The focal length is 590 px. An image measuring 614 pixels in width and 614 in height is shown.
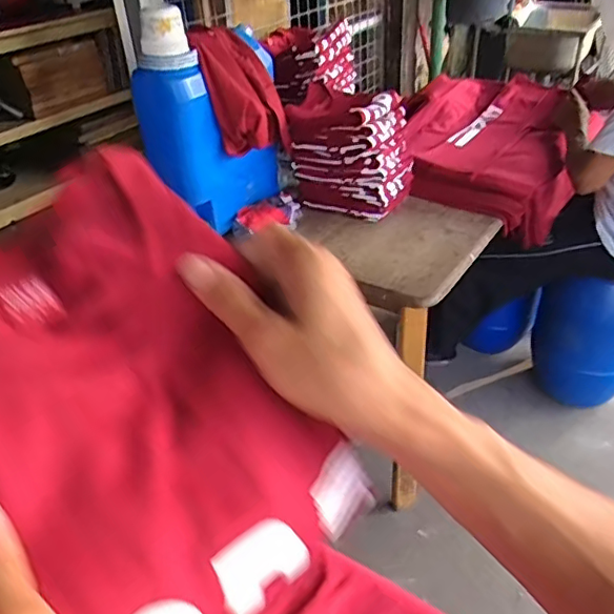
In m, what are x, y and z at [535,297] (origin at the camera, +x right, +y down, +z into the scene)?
(0.686, -0.030, 1.758)

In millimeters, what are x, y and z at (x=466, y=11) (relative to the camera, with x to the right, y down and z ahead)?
(625, -1161, 2299)

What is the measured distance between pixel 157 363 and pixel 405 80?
224.8 centimetres

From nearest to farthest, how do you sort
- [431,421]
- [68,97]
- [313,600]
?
1. [431,421]
2. [313,600]
3. [68,97]

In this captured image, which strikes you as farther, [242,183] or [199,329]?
[242,183]

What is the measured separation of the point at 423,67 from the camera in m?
2.287

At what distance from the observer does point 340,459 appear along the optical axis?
0.968 feet

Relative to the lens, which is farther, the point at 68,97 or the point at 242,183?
the point at 68,97

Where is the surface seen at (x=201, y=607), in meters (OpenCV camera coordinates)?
(-0.041, 0.116, 0.226)

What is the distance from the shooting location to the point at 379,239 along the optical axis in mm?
1340

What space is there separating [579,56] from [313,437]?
244.8 cm

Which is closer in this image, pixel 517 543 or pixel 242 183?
pixel 517 543

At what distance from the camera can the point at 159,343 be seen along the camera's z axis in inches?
11.23

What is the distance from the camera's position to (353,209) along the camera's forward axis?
1439 millimetres

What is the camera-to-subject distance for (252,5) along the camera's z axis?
160.7cm

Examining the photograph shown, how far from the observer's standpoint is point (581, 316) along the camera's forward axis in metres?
1.567

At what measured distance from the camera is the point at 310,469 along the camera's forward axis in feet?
0.919

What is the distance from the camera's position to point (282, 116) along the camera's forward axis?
1293mm

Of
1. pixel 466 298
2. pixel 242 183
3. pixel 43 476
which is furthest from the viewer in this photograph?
pixel 466 298

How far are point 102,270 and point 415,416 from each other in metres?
0.169

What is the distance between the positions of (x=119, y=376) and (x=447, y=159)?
1.409 meters

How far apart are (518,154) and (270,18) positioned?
2.665 feet

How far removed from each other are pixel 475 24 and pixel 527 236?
48.93 inches
